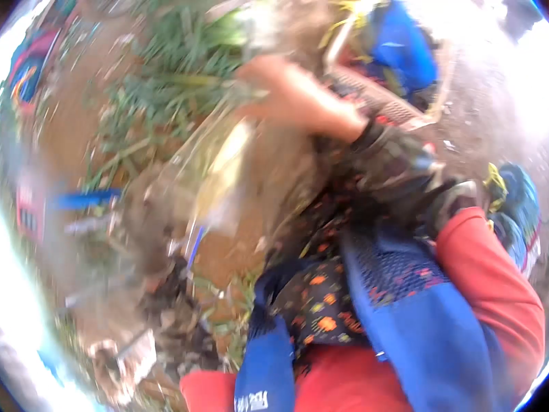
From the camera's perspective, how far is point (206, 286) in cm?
91.2

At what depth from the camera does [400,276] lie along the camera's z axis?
0.184 metres

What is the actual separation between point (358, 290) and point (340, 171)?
29.0 cm

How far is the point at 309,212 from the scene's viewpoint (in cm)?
38.8

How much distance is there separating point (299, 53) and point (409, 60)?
427 millimetres

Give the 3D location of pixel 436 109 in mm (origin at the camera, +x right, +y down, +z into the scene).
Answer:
(528, -309, 482)

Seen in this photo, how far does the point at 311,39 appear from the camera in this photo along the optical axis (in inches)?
21.66

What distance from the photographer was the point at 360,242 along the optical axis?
26.1 cm

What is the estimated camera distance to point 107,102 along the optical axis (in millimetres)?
861

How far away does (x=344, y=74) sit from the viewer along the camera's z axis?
21.64 inches

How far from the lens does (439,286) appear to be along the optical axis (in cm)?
15.1

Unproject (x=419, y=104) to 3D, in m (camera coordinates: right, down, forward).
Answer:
(0.474, -0.326, 0.508)

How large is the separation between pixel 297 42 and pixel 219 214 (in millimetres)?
655

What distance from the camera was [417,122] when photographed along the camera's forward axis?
0.540 meters

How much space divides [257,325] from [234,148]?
0.270 meters

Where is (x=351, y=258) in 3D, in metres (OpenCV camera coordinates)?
(0.092, 0.063, 0.236)
